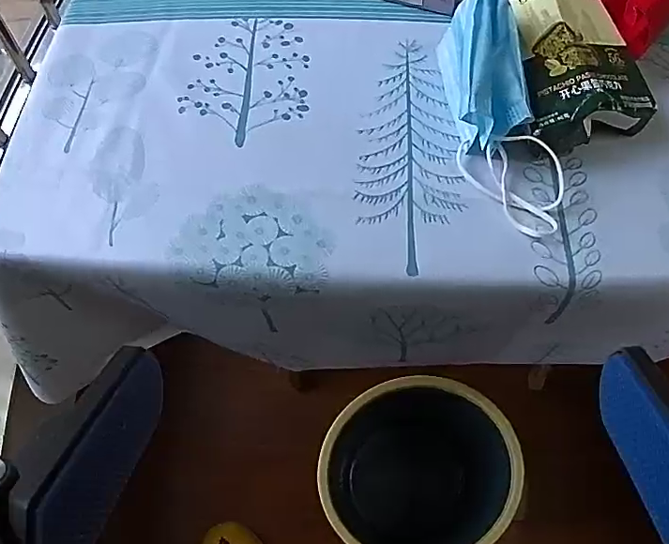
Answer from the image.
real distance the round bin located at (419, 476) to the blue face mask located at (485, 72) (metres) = 0.70
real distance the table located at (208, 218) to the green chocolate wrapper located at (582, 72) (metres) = 0.22
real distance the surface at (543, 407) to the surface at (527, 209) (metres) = 0.69
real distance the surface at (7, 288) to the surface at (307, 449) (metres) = 0.65
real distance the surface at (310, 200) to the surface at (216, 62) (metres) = 0.12
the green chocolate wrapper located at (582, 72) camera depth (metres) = 0.29
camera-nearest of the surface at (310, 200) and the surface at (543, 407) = surface at (310, 200)
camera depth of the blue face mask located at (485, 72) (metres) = 0.28
